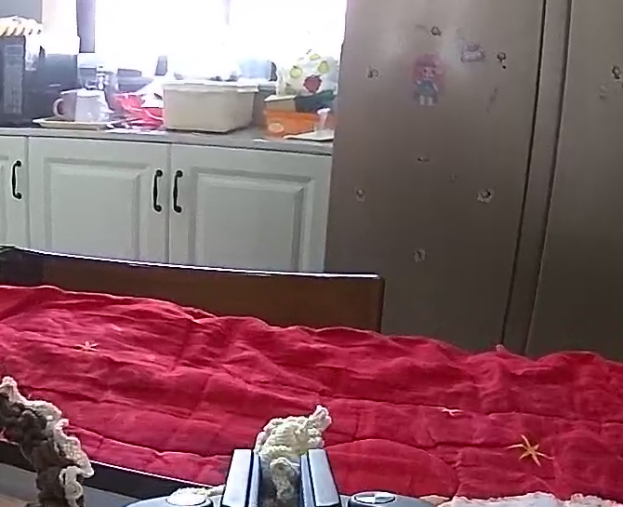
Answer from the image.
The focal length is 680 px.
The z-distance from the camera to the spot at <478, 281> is 1.38 m.
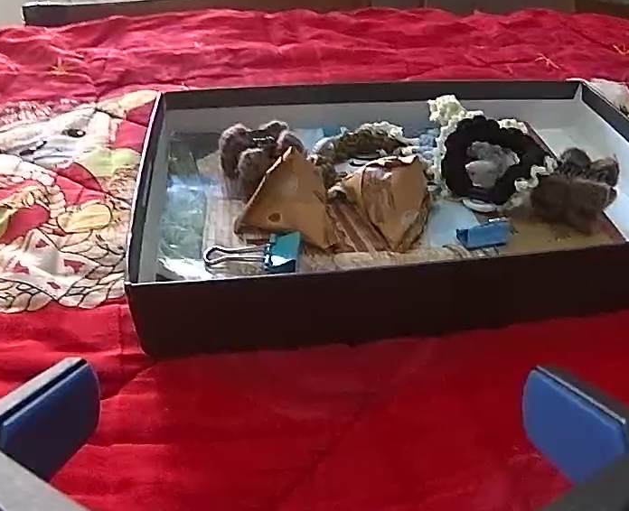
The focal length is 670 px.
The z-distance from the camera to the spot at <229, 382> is 0.28 m.
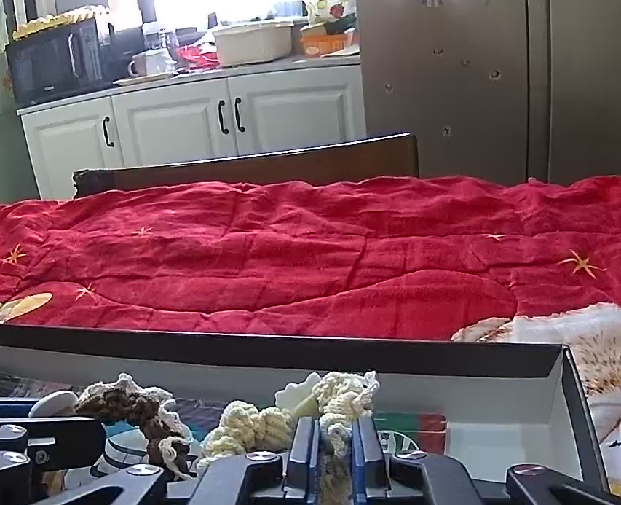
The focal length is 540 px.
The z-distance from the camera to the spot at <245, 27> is 1.63 m.
